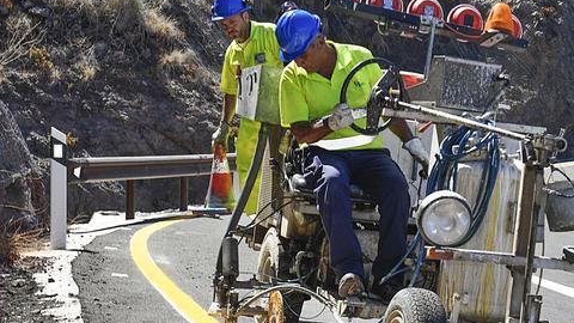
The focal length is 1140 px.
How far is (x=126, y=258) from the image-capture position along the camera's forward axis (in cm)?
1029

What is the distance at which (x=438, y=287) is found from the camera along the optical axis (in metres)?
5.73

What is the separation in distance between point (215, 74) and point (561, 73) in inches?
578

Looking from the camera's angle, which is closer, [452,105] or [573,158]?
[452,105]

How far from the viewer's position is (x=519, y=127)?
5.61m

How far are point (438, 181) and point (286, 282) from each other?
1.35 metres

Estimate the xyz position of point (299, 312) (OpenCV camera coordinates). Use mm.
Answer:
(81, 971, 7270)

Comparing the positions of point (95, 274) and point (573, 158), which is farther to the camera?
point (573, 158)

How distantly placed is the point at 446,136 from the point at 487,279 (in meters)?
0.96

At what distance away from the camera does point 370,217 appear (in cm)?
662

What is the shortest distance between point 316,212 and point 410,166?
1.04 m

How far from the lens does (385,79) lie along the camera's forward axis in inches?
233

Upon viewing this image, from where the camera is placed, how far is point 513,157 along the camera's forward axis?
223 inches

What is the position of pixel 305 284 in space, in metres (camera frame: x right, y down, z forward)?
(0.11, 0.75, 6.94)

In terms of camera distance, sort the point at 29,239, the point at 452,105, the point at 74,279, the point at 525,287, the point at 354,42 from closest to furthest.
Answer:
the point at 525,287
the point at 452,105
the point at 74,279
the point at 29,239
the point at 354,42

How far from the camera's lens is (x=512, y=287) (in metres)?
5.32

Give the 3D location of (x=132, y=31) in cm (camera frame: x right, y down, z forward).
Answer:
(-343, -288, 2550)

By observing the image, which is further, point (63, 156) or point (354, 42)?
point (354, 42)

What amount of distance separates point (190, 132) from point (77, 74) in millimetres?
2578

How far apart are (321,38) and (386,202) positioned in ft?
3.83

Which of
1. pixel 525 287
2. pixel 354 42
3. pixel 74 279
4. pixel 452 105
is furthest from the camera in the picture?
pixel 354 42

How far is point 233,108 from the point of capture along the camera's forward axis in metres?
9.89

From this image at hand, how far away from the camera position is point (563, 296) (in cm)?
1007
